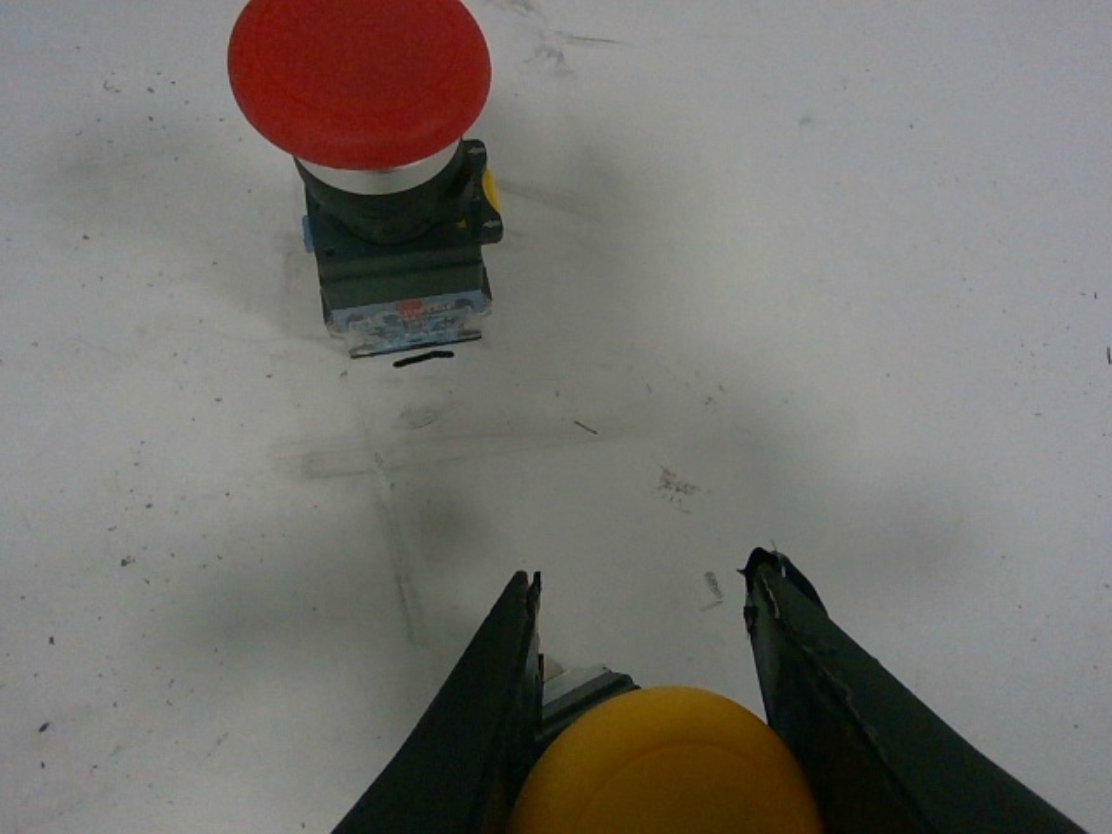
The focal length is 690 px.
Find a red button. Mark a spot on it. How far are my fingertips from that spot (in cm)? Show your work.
Where the fingertips would meet: at (611, 580), depth ≈ 10.0 cm
Red button: at (360, 86), depth ≈ 10.2 cm
Ahead = object depth - fingertip depth = 10.2 - 10.0 = 0.2 cm
Right of the fingertips ≈ -3.7 cm
Down from the fingertips ≈ -7.3 cm
Straight-line distance = √(ahead² + right² + down²) = √(0.2² + (-3.7)² + (-7.3)²) = 8.2 cm
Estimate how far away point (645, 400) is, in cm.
17.1
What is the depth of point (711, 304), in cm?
18.1
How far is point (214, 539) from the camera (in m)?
0.149
